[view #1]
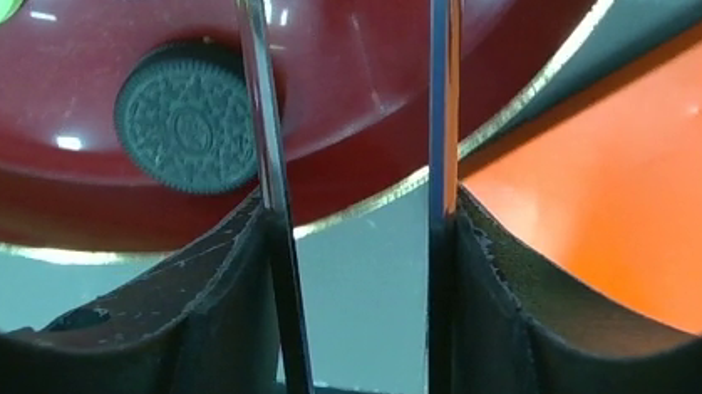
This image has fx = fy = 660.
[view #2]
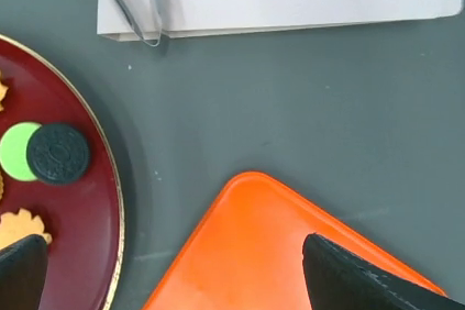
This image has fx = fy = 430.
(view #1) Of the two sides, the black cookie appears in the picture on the left.
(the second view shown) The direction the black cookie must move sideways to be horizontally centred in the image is right.
